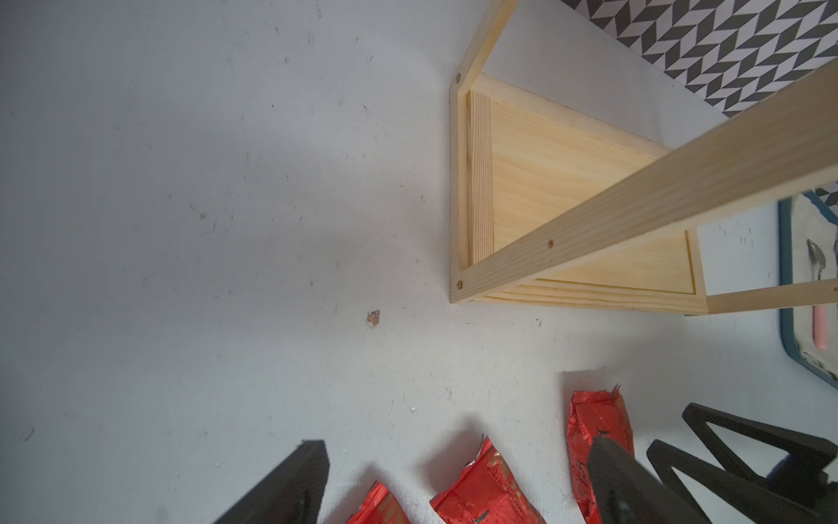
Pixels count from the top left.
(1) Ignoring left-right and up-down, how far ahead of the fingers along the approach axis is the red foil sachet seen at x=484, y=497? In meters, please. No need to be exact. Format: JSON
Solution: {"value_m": 0.05}
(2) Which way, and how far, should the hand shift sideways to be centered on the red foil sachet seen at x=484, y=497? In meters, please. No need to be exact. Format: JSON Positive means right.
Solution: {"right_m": 0.03}
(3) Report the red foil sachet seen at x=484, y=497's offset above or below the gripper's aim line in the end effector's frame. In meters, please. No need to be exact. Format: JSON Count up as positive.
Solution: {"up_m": -0.12}
